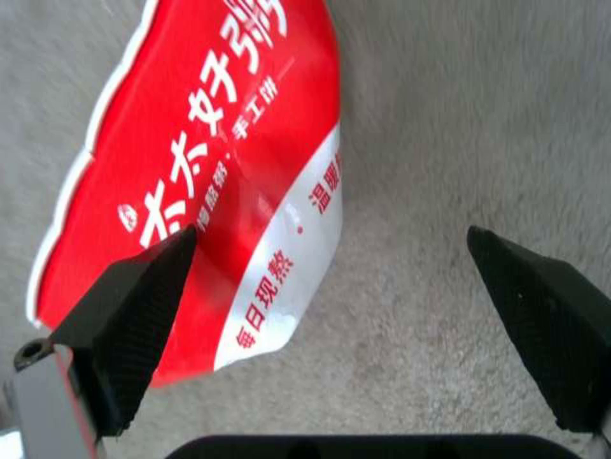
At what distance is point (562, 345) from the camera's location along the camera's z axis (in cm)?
7.8

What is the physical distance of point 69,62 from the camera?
17.5cm

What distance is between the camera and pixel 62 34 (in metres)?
0.174

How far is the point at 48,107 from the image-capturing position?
17.8cm

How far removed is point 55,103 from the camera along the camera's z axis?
17.7 centimetres

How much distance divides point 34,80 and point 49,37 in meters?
0.020

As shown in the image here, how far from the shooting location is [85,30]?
0.568ft

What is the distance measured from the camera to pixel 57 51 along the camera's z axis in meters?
0.175

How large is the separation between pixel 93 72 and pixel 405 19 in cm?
17.1

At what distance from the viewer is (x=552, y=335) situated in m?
0.082

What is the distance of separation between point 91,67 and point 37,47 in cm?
3.3

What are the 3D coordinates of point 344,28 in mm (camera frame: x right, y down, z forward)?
(20, -76, 156)

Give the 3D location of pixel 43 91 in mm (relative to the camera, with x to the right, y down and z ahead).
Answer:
(-151, -60, 177)
